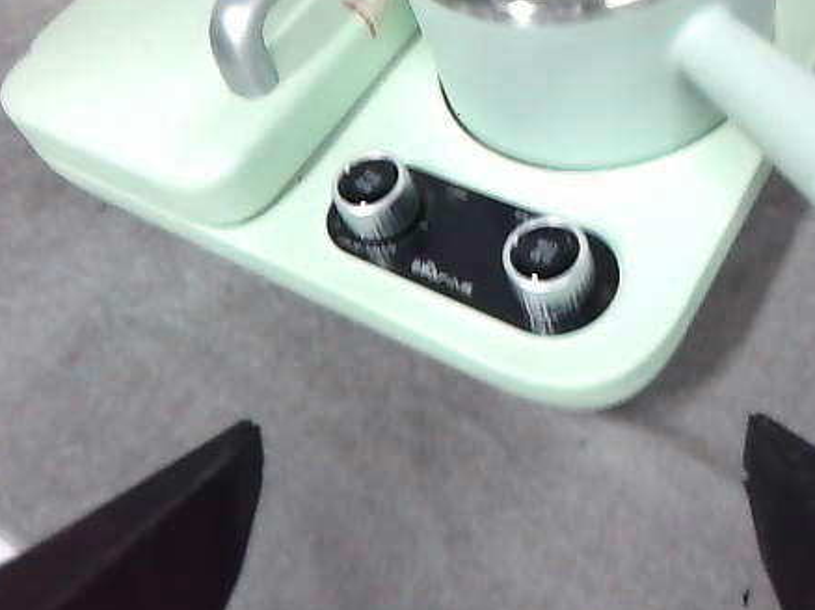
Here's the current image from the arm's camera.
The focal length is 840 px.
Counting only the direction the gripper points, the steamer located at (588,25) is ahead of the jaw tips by 7.4 inches.
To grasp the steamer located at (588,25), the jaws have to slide right.
